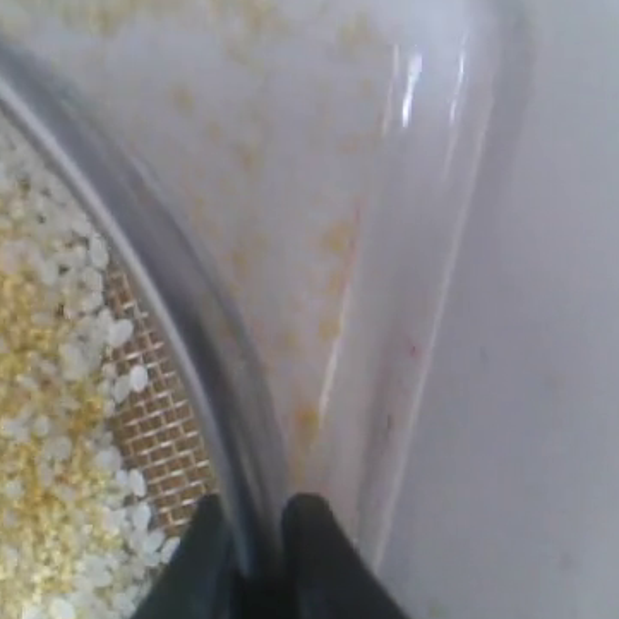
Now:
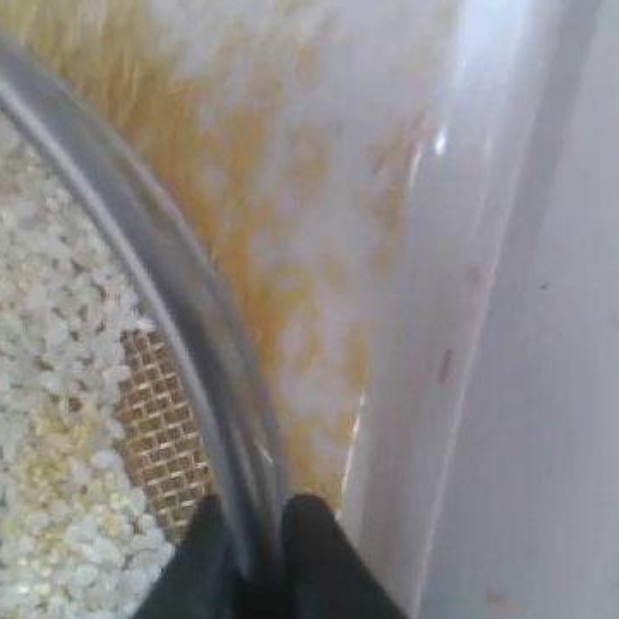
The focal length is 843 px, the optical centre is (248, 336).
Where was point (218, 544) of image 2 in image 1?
on the gripper
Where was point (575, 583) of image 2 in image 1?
out of view
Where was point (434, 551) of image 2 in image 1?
hidden
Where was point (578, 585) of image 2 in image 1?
out of view
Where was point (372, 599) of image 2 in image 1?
on the gripper
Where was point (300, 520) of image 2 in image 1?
on the gripper
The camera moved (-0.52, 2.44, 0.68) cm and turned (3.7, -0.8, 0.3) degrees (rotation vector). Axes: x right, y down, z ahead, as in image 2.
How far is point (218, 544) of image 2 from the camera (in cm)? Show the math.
Match in image 1: it moves with the camera, so can't triangulate
Estimated depth ≈ 10.1 cm
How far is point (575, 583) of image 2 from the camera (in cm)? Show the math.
Match in image 1: out of view, so can't triangulate
Estimated depth ≈ 16.0 cm
